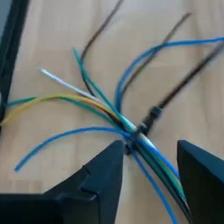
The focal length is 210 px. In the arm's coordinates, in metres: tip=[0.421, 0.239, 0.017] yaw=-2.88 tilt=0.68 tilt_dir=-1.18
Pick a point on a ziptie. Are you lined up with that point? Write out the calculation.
Ziptie: at (153, 117)
Going straight down, the gripper lands at: (156, 161)
Offset right in the picture ~ -0.002 m
Offset up in the picture ~ 0.034 m
Picture right, in the arm's axes = (cos(yaw), sin(yaw)) = (cos(-2.88), sin(-2.88)) = (-0.966, -0.259)
Picture up, in the arm's axes = (-sin(yaw), cos(yaw)) = (0.259, -0.966)
Move = offset right * picture right + offset up * picture up = -0.002 * (-0.966, -0.259) + 0.034 * (0.259, -0.966) = (0.011, -0.032) m
Target = tip + move = (0.421, 0.239) + (0.011, -0.032) = (0.432, 0.207) m
Length of the move = sqrt(0.011**2 + (-0.032)**2) = 0.034 m
Lined up (within 0.02 m)? 0.034 >= 0.02, so no
